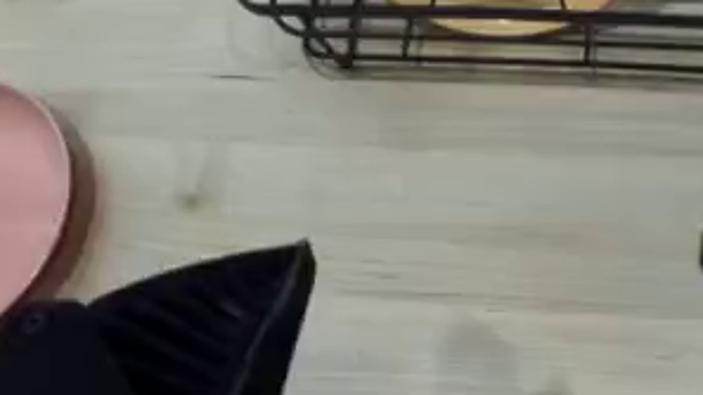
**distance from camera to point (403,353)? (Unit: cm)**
48.2 centimeters.

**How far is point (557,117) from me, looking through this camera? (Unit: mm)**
504 millimeters.

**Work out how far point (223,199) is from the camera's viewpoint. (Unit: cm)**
54.3 centimeters.

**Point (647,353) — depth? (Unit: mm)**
446 millimeters.

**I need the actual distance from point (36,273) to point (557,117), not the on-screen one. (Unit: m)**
0.317 meters.

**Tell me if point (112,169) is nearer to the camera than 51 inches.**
Yep.

